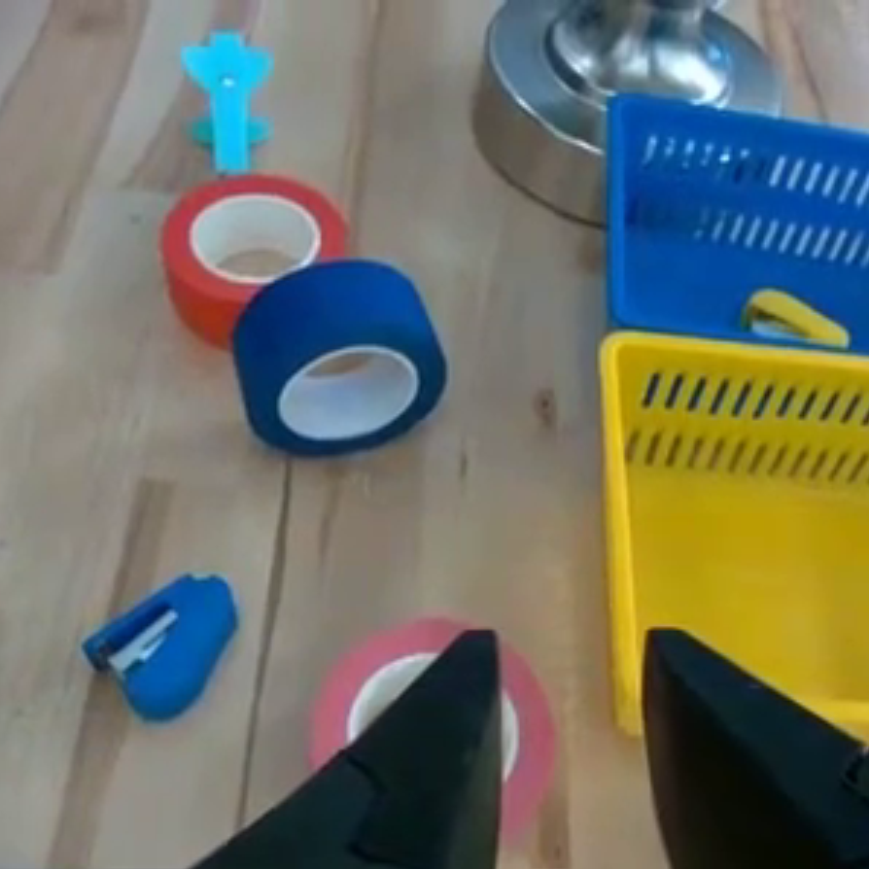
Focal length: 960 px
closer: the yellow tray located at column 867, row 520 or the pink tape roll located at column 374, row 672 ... pink tape roll
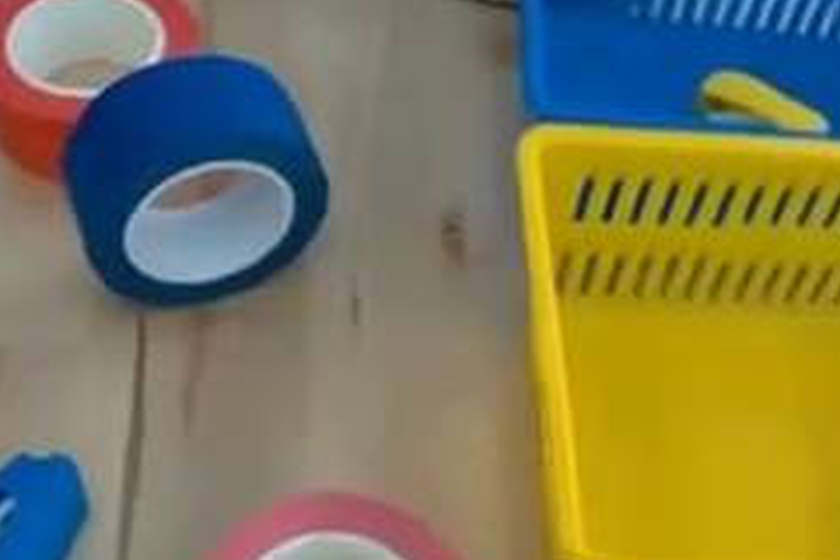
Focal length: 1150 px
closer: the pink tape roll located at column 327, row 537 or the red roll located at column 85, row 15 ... pink tape roll
